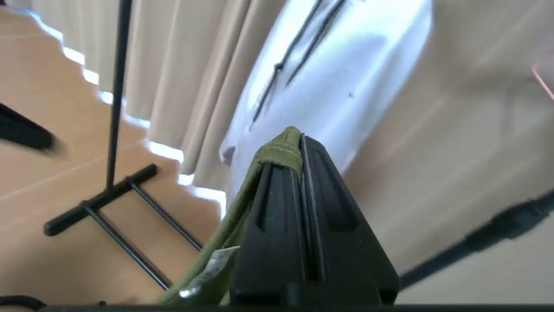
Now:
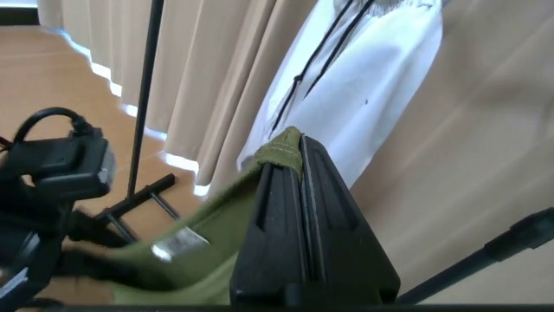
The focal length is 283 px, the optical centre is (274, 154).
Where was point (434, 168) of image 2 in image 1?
[417, 157]
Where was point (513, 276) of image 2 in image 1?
[491, 261]
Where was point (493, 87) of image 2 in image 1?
[478, 75]
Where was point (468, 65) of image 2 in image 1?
[453, 52]
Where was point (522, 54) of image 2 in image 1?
[507, 41]
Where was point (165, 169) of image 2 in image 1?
[149, 158]
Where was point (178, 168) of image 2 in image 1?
[162, 157]
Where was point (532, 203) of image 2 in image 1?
[512, 190]
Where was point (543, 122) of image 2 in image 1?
[525, 111]
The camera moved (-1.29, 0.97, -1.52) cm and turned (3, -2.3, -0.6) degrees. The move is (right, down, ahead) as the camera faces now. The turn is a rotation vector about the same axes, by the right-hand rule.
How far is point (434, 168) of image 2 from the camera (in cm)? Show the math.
Same point in image 1: (417, 157)
Lens distortion: small
Without the rotation = (417, 157) rotated by (-3, 2.3, 0.6) degrees = (432, 174)
Parallax in y = 174 − 168 = 6 px, too small to triangulate
Estimated depth ≈ 60.4 cm
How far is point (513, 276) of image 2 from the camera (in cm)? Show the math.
Same point in image 1: (491, 261)
Lens distortion: too large to triangulate
Estimated depth ≈ 61.7 cm
